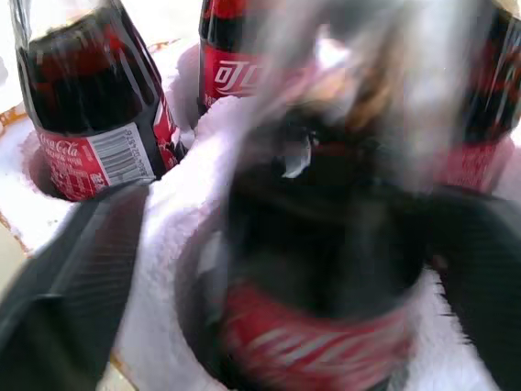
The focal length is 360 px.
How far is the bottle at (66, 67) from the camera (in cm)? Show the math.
Actual size ≈ 4.5 cm
Opposite edges: (21, 83), (143, 42)
Size in the image = √((143 − 21)² + (83 − 42)²) = 129 px
Depth = focal length × actual size / size in the image = 360 × 4.5 / 129 = 12.6 cm
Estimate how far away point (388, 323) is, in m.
0.08
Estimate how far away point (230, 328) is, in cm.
8.8
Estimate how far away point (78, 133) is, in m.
0.12
